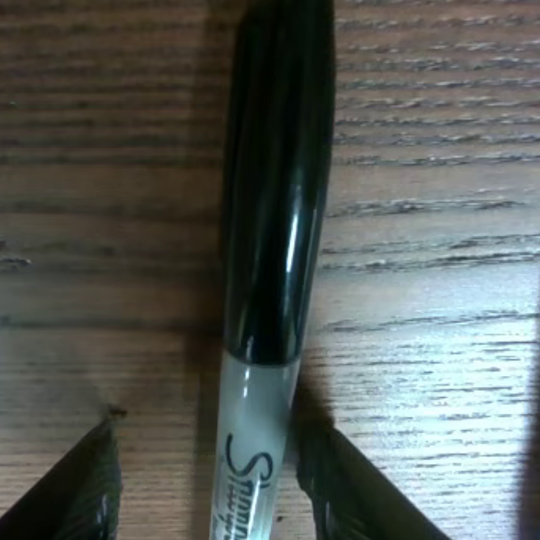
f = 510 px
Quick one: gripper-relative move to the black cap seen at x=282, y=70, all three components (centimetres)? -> right 0.9, up 6.7, back 0.1
